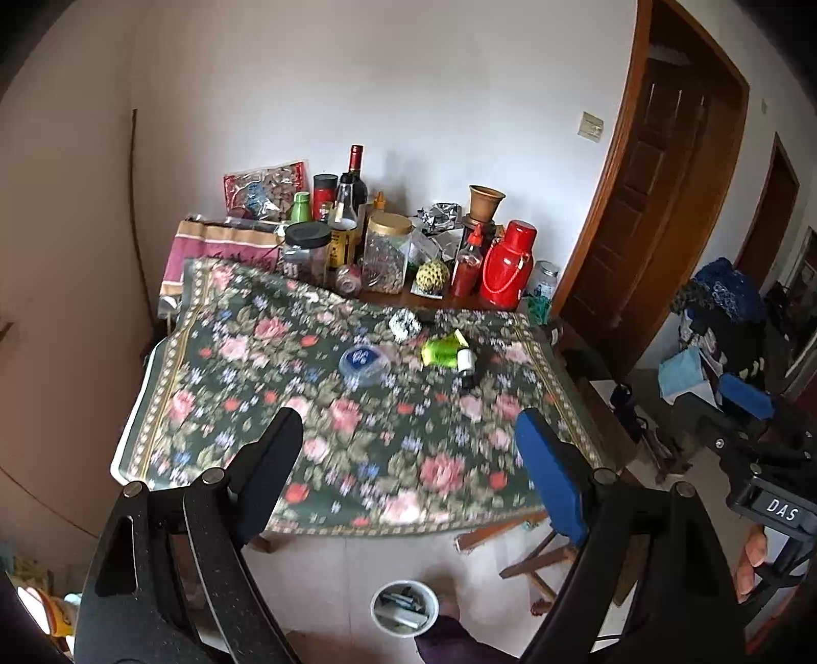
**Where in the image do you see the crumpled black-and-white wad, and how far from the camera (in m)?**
(x=405, y=326), 0.552 m

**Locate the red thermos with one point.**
(x=507, y=266)

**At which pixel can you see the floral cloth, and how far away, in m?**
(x=265, y=409), 0.409 m

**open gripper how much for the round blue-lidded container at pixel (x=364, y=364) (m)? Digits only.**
0.078

